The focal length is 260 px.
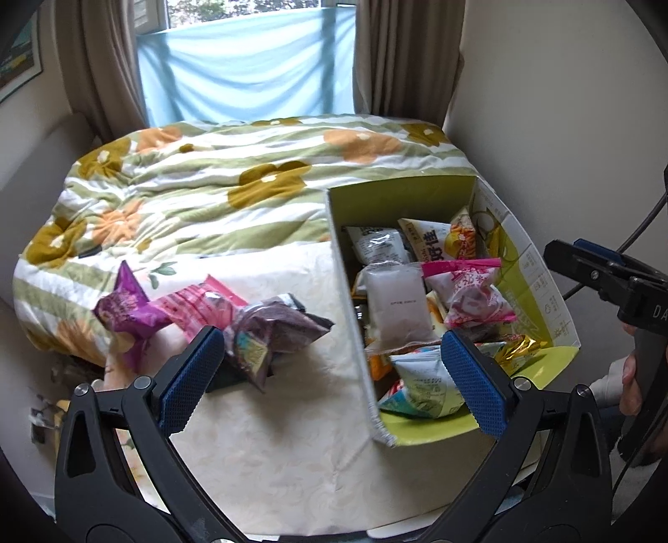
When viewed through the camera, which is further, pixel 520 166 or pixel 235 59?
pixel 235 59

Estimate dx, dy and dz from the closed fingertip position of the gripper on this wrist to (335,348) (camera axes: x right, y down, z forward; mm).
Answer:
(2, 86, 192)

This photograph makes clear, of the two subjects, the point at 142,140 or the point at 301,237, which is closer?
the point at 301,237

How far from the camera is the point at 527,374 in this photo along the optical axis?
0.688 ft

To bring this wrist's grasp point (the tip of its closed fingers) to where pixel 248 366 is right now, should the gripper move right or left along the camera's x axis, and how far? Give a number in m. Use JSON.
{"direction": "left", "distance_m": 0.093}

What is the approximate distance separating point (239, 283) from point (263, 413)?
0.20m

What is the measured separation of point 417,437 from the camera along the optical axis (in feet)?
0.53

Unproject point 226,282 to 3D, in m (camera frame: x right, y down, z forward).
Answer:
(-0.170, 0.040, 0.380)

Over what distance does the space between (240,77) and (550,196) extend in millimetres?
1566

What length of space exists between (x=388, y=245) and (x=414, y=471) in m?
0.30

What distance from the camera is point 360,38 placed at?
0.89m

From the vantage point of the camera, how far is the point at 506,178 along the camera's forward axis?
33.89 inches

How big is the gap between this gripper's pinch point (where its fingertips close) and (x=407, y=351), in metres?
0.16

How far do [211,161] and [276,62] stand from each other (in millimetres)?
754

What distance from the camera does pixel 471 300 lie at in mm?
251

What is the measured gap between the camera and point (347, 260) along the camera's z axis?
1.166 feet

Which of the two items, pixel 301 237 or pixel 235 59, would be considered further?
pixel 235 59

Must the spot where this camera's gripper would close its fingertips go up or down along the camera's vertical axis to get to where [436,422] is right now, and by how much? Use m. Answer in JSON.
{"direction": "down", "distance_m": 0.126}

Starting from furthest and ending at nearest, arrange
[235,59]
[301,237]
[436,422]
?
1. [235,59]
2. [301,237]
3. [436,422]

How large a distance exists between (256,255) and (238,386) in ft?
0.71

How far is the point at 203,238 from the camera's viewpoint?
0.67 metres

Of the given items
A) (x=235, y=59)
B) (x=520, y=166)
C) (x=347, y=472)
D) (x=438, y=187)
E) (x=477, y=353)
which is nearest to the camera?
(x=477, y=353)

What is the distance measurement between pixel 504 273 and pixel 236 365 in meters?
0.38

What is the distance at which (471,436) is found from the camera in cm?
24.0

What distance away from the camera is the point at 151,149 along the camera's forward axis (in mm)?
883

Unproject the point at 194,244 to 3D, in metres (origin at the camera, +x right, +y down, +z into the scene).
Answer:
(-0.399, -0.036, 0.659)

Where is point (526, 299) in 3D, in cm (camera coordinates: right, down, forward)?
(25.8, 5.7, 27.3)
